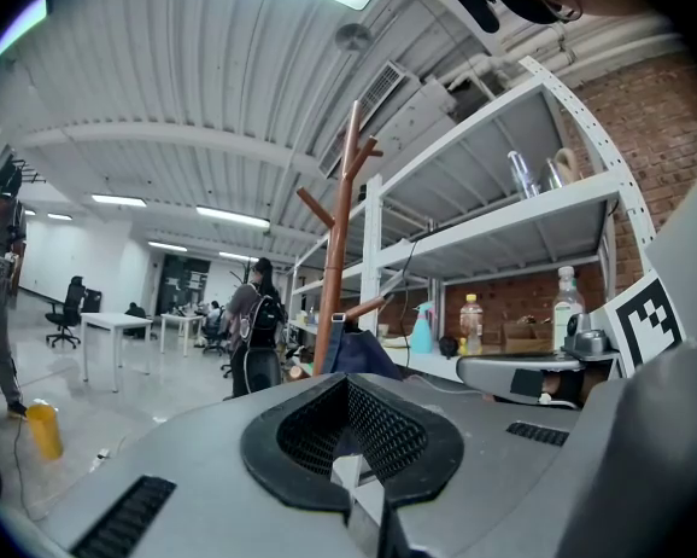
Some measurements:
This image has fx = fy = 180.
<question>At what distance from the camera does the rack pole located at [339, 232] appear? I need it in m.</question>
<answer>0.318 m</answer>
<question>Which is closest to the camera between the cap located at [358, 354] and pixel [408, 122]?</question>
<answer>the cap located at [358, 354]</answer>
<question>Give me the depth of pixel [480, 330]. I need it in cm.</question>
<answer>49.0 cm</answer>
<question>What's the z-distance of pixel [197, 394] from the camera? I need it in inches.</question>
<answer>62.4 in</answer>
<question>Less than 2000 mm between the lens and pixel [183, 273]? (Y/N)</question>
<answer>N</answer>
